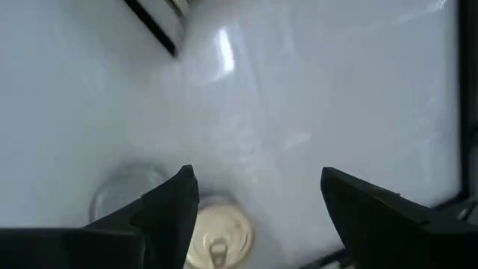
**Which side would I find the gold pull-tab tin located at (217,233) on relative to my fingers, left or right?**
Going by the photo, left.

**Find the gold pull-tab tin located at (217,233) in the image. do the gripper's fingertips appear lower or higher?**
In the image, the gripper's fingertips appear higher than the gold pull-tab tin located at (217,233).

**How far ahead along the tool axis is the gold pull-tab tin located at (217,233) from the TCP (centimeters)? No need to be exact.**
11 cm along the approach axis.

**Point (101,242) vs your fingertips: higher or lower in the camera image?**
Point (101,242) is lower in the camera image.

